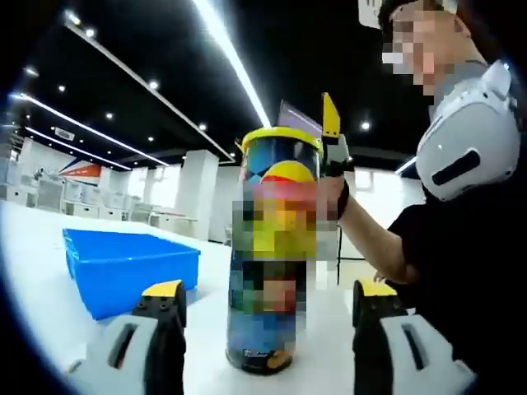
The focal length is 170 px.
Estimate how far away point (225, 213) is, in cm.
520.5
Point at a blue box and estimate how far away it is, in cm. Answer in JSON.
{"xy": [154, 257], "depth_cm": 18.3}
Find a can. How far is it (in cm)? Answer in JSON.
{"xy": [273, 224], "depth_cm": 10.9}
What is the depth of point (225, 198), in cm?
528.4
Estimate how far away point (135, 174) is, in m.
5.401
